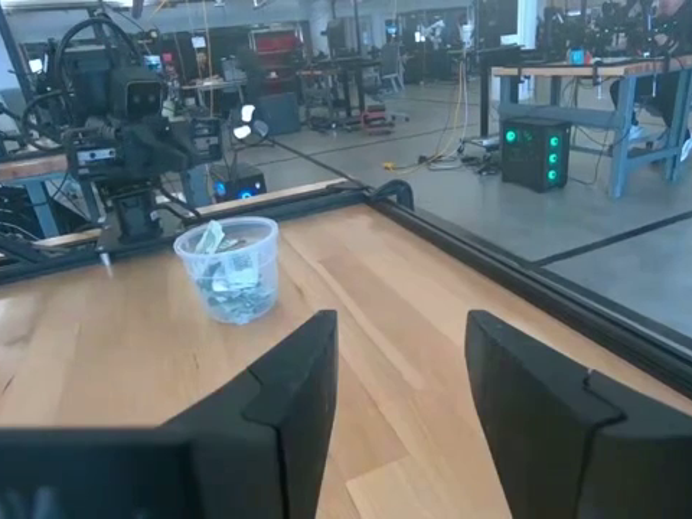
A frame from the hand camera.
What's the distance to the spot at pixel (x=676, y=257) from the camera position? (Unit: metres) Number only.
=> 2.174
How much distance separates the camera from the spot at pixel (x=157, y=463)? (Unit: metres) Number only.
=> 0.035
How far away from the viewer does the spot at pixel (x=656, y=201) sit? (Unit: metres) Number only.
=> 2.825
